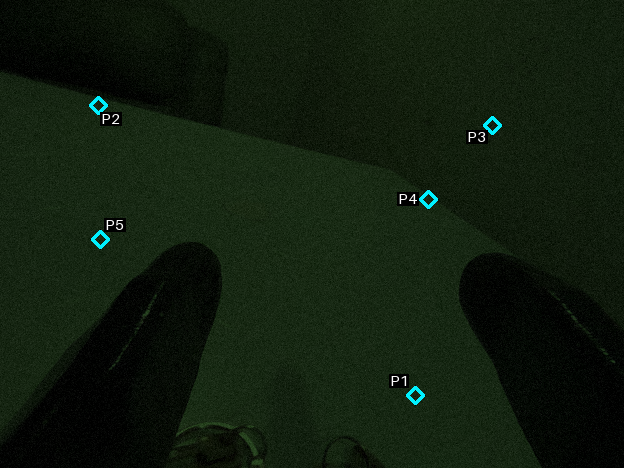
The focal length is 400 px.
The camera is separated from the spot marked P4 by 79.9 cm.
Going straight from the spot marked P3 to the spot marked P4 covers 22.6 cm.
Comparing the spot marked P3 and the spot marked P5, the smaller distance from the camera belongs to the spot marked P5.
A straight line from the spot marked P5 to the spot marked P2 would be 47.3 cm long.
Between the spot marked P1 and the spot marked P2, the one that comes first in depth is the spot marked P1.
